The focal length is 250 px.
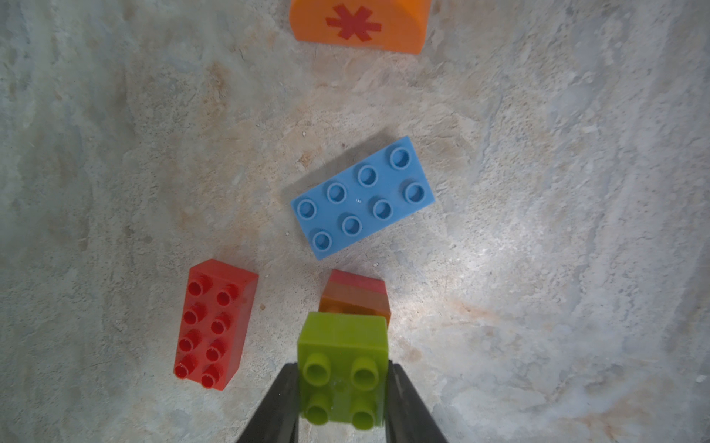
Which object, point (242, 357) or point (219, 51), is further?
point (242, 357)

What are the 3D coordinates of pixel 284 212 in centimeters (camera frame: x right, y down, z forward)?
(-3.4, -1.1, 13.6)

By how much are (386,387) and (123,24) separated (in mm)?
201

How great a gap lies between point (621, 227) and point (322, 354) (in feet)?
0.509

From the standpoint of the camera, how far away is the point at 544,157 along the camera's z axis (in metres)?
0.120

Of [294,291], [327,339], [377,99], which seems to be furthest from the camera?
[294,291]

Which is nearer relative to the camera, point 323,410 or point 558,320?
point 323,410

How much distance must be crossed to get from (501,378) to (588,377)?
0.046 metres

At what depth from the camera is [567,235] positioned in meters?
0.125

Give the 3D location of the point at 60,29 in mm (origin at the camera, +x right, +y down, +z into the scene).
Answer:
(-150, -101, 131)

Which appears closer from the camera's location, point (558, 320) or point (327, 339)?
point (327, 339)

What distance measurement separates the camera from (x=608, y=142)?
0.117m

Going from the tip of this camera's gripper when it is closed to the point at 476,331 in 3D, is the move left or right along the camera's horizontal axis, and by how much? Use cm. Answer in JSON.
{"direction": "right", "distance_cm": 7.3}

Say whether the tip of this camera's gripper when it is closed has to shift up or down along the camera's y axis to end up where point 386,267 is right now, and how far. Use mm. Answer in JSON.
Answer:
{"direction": "up", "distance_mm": 32}

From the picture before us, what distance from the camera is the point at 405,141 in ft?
0.352

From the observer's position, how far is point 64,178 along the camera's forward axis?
145 millimetres

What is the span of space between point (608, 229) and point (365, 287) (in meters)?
0.124

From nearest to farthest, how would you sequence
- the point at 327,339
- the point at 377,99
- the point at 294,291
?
the point at 327,339 < the point at 377,99 < the point at 294,291

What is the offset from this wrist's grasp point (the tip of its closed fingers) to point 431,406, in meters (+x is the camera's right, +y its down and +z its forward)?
(0.052, 0.047, 0.053)

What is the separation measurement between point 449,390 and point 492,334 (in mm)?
40

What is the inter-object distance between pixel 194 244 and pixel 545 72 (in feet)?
0.651

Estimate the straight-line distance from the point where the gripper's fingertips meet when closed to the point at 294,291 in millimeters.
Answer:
60

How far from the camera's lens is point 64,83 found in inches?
5.33

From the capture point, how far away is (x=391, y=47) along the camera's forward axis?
0.114 m

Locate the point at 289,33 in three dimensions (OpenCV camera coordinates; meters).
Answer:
(-0.027, -0.092, 0.121)

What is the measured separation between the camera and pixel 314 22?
0.106 m

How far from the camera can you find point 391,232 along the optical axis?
133 mm
